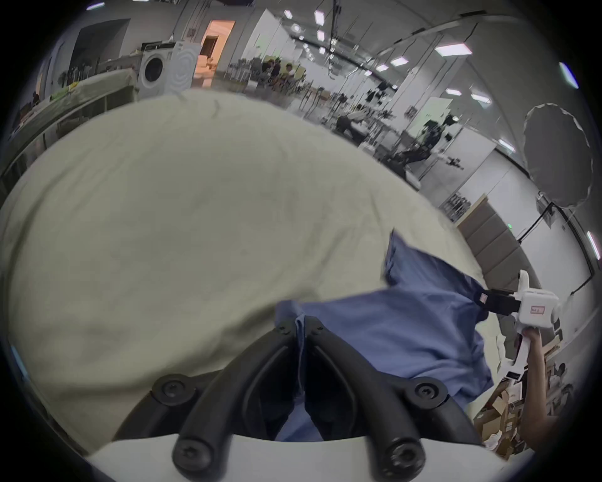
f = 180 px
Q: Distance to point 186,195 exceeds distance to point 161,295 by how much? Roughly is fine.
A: About 3 inches further away.
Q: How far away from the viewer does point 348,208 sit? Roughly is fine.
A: Close to 13 inches.
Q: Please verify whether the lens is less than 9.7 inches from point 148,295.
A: Yes.
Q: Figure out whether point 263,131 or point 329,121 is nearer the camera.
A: point 263,131
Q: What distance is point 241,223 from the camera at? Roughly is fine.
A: It's 8 inches away.
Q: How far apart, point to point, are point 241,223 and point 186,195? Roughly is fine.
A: I'd say 3 inches.
